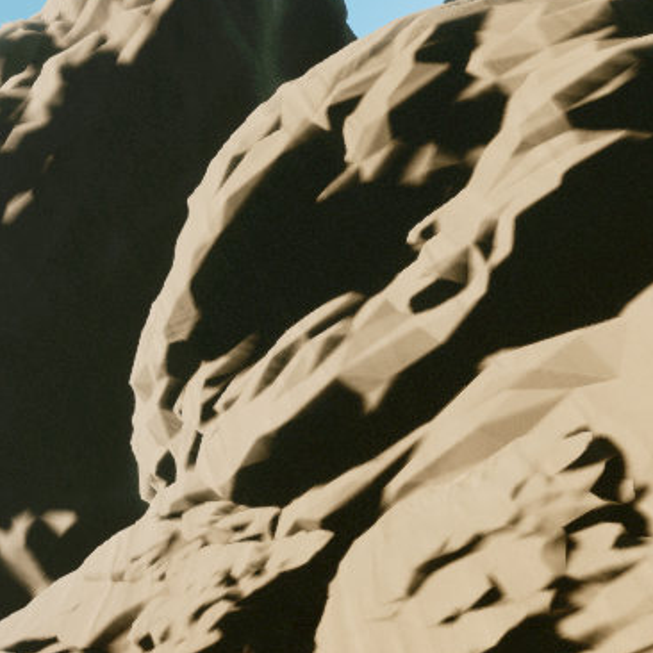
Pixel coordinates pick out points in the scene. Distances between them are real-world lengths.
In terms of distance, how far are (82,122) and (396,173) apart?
2255 centimetres

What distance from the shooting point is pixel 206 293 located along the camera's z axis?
629 inches

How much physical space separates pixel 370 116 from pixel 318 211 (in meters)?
2.67

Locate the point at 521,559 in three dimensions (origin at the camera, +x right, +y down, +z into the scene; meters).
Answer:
(3.06, 3.74, 9.41)

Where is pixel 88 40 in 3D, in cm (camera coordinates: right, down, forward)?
(-1372, -1633, 3208)

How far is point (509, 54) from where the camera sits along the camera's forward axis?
14.4 metres

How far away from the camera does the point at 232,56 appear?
33977 millimetres

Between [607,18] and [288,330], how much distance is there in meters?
9.98

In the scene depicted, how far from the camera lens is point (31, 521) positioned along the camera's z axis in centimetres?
2341

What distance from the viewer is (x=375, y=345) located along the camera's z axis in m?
13.8

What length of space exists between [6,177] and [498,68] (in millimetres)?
26256

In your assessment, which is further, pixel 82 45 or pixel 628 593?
pixel 82 45

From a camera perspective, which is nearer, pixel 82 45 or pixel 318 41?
pixel 82 45

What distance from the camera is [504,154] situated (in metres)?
13.8

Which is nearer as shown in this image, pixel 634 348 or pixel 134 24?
pixel 634 348

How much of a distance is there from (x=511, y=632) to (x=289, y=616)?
15.7ft

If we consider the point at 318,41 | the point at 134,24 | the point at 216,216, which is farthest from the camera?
the point at 318,41

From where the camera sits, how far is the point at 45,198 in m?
28.5

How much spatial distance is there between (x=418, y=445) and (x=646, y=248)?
6.09 metres

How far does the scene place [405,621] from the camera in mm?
9720

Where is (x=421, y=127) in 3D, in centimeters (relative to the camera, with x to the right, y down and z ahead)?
(228, -494, 1501)

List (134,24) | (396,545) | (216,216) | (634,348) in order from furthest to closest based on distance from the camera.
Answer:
(134,24), (216,216), (634,348), (396,545)

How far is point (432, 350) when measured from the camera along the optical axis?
13426mm
